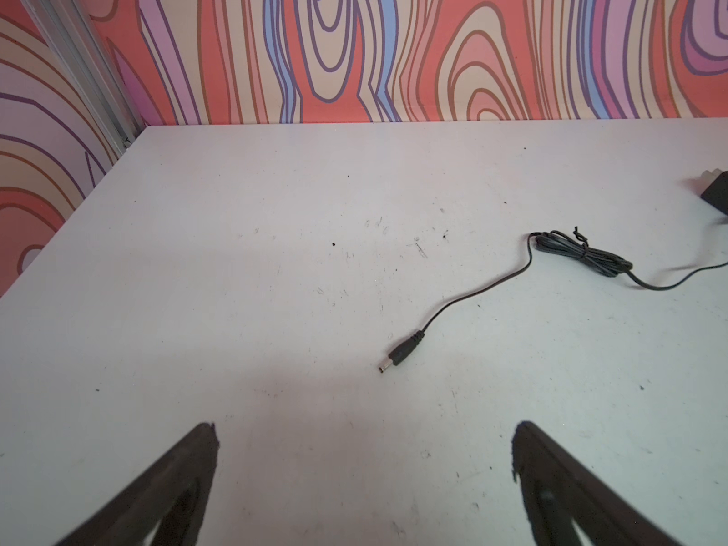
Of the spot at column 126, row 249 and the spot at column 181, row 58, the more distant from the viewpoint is the spot at column 181, row 58.
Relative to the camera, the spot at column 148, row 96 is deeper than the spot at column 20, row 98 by 9.8 centimetres.
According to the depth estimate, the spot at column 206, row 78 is 37.6 centimetres from the camera.
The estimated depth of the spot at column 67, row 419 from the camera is 17.0 centimetres.
